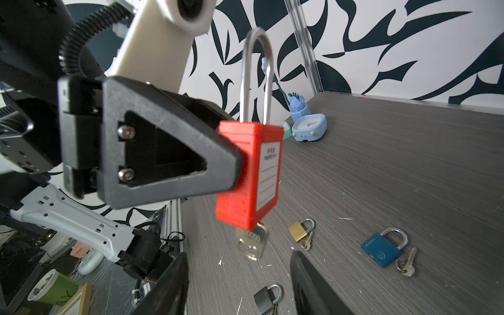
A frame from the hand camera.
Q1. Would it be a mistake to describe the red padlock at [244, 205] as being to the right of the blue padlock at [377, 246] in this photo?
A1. Yes.

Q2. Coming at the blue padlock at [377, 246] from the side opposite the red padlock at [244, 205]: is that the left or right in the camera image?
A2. Right.

